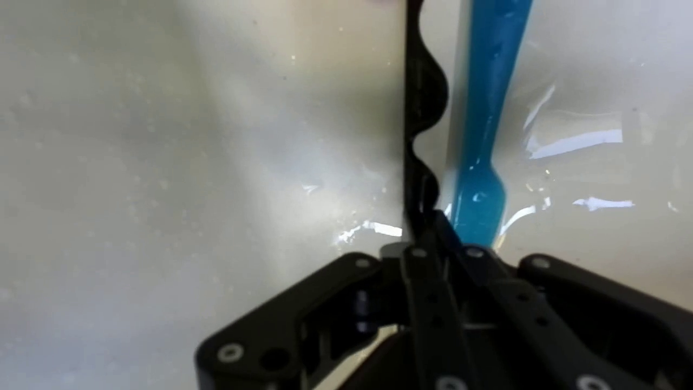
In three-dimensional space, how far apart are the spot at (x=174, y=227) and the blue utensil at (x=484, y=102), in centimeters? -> 12.7
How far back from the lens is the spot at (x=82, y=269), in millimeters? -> 105
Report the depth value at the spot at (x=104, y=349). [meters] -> 0.111
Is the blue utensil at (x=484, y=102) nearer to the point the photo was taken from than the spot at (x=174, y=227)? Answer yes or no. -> no
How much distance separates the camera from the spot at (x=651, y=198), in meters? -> 0.174
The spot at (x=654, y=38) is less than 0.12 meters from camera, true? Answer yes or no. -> no
